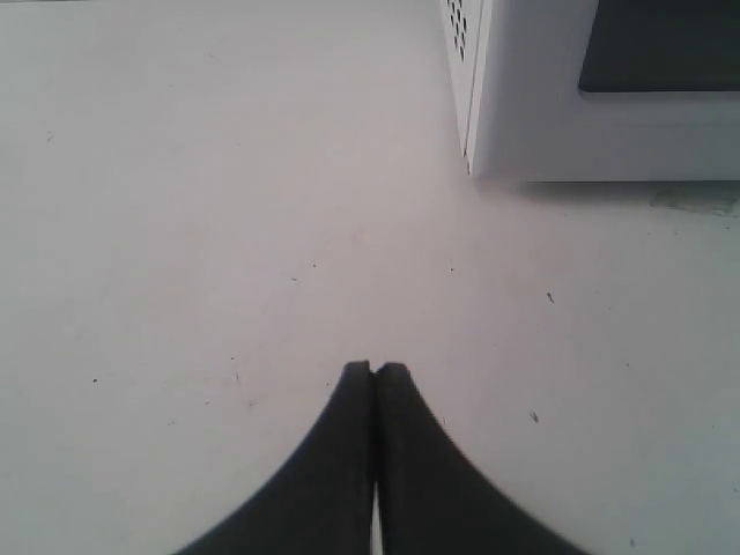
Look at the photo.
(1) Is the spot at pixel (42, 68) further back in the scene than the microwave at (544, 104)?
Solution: yes
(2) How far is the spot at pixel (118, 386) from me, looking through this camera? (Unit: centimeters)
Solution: 26.5
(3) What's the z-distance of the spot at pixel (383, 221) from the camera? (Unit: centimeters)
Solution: 35.5
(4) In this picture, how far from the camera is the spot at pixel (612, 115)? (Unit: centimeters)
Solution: 31.6
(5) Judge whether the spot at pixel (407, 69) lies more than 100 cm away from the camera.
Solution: no
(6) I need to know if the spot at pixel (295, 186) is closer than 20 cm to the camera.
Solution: no
